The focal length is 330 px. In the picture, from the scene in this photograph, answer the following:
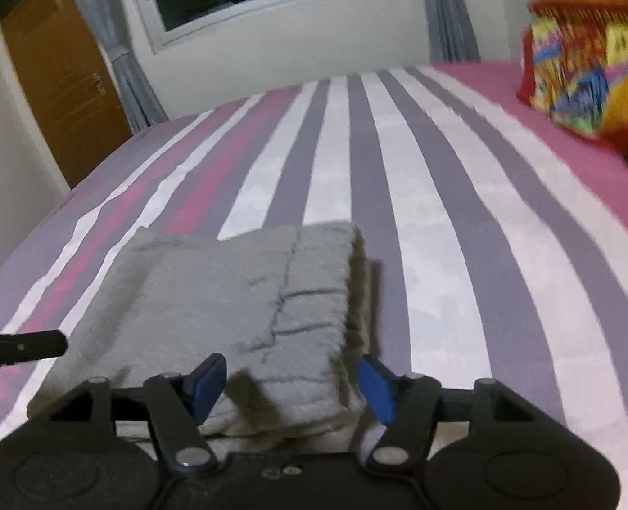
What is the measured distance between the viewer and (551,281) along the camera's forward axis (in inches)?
8.58

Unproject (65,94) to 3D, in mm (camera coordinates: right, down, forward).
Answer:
(-1678, -1156, 1610)

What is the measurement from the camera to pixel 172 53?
1.578 m

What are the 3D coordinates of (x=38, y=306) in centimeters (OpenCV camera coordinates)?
(-42.1, 7.2, 37.5)

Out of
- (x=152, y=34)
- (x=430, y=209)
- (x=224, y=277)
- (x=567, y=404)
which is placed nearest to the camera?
(x=567, y=404)

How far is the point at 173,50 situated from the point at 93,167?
105.5 cm

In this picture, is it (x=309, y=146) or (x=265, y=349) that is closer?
(x=265, y=349)

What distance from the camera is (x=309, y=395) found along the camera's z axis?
156 mm

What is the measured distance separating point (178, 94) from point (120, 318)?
192.1 cm

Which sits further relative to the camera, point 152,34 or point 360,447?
point 152,34

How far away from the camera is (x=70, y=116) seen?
1719mm

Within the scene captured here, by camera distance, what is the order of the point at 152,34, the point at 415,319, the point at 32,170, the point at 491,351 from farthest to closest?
the point at 32,170, the point at 152,34, the point at 415,319, the point at 491,351

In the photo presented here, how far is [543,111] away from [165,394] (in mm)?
742

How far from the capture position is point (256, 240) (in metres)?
0.270

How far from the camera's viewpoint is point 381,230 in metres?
0.315

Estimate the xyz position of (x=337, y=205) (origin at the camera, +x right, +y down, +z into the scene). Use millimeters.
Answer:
(26, -55, 368)

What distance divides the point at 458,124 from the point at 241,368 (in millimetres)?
511

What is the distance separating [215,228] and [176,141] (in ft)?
2.007

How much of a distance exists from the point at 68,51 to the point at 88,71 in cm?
25.0

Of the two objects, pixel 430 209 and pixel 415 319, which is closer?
pixel 415 319

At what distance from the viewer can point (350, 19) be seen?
147.1cm

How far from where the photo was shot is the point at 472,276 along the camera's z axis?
24.3 cm

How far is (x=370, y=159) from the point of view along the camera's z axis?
0.441m
